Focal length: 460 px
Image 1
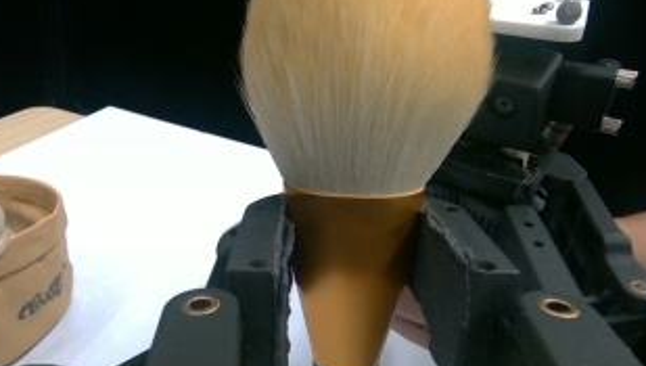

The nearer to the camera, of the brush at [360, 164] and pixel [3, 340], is the brush at [360, 164].
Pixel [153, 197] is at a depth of 0.408 meters.
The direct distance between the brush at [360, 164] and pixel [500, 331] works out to 0.035 meters.
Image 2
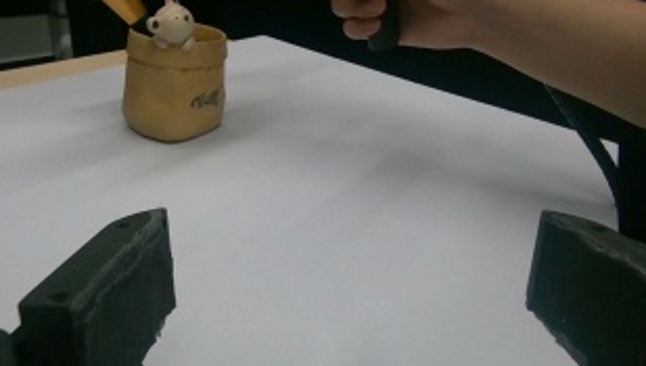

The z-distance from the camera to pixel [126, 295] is 0.075 meters.
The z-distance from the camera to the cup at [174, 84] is 0.340 meters.
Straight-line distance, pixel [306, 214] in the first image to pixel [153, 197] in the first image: 0.355 meters.
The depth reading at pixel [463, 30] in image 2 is 0.337 meters.
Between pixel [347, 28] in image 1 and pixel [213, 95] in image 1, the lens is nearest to pixel [347, 28] in image 1.
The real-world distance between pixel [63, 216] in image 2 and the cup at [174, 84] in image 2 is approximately 0.128 meters.
